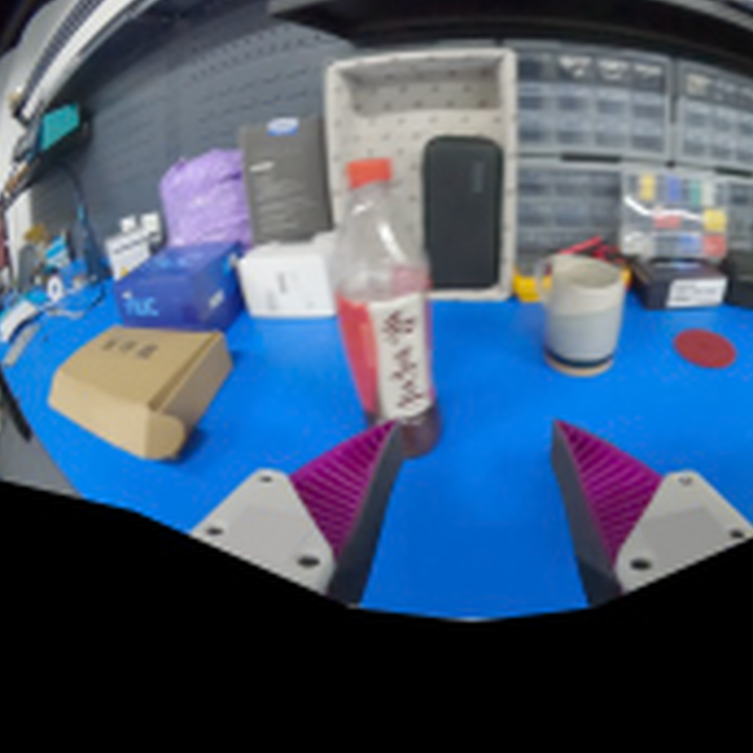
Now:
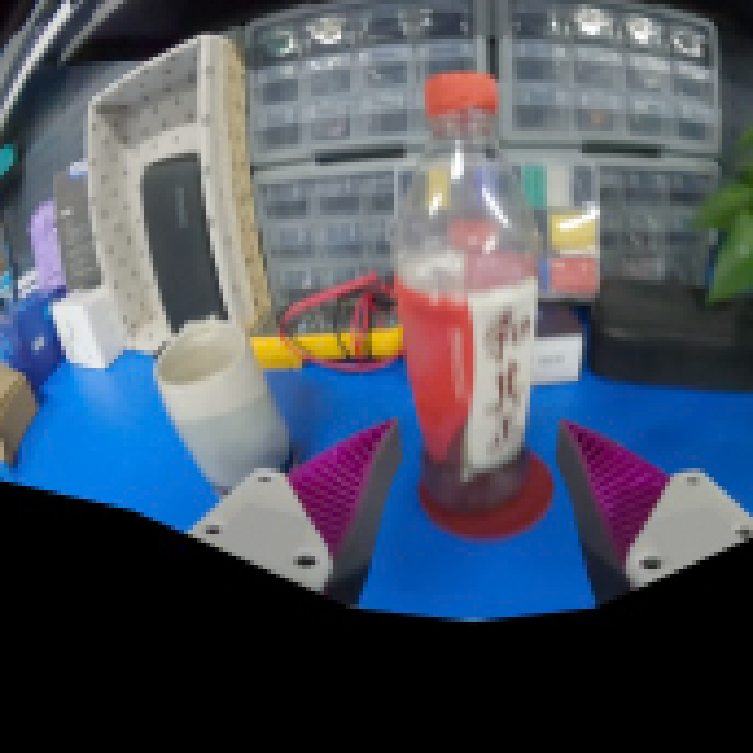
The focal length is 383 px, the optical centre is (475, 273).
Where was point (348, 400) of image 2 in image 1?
hidden
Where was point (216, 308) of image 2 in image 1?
[491, 259]
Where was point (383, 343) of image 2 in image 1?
hidden
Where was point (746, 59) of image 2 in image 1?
out of view
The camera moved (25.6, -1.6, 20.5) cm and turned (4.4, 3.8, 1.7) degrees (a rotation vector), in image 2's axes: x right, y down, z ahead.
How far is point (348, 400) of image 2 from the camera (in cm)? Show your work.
Same point in image 1: hidden, so can't triangulate
Estimated depth ≈ 31.0 cm
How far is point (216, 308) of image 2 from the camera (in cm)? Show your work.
Same point in image 1: (491, 259)
Lens distortion: too large to triangulate
Estimated depth ≈ 33.0 cm
